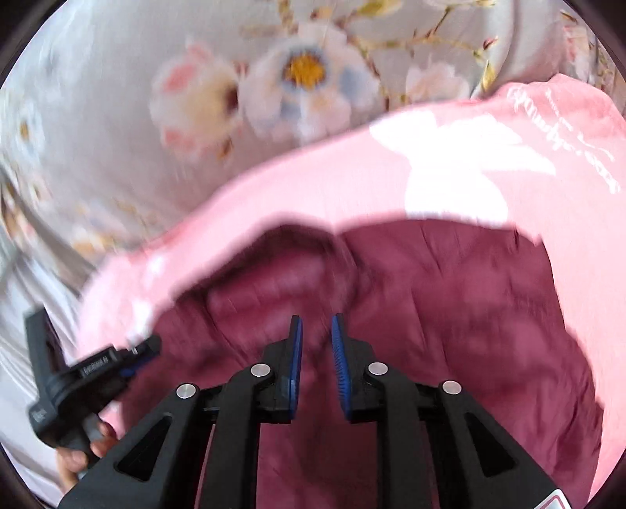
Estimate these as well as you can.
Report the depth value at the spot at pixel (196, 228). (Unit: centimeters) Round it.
44 cm

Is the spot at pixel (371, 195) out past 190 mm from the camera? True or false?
true

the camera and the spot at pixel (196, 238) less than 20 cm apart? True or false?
false

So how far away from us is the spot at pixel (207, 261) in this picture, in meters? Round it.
0.35 m

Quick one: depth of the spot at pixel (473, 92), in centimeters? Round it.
28 cm

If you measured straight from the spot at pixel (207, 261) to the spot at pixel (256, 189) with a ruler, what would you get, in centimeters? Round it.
14 cm

